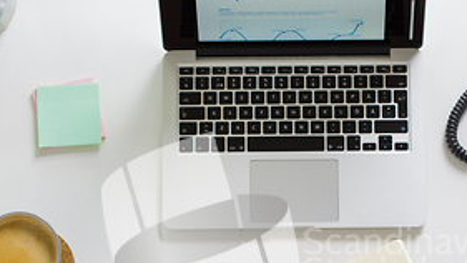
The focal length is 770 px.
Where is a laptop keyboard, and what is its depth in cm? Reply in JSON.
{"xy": [293, 109], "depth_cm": 90.9}
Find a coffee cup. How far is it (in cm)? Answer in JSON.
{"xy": [17, 260], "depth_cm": 86.0}
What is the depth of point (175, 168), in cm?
89.8
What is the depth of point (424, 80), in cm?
92.5
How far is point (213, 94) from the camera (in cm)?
90.9
